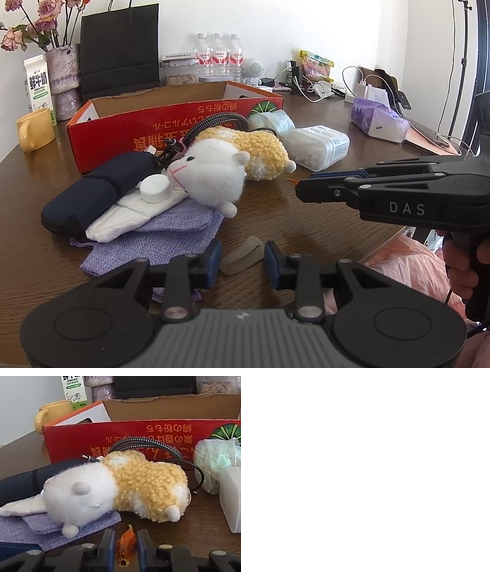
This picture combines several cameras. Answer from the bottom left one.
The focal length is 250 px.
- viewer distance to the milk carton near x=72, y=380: 76 centimetres
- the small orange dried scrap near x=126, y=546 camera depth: 13 centimetres
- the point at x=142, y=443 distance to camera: 25 centimetres
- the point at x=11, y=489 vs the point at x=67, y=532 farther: the point at x=11, y=489
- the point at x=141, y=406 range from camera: 53 centimetres
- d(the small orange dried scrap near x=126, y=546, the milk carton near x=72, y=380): 74 centimetres
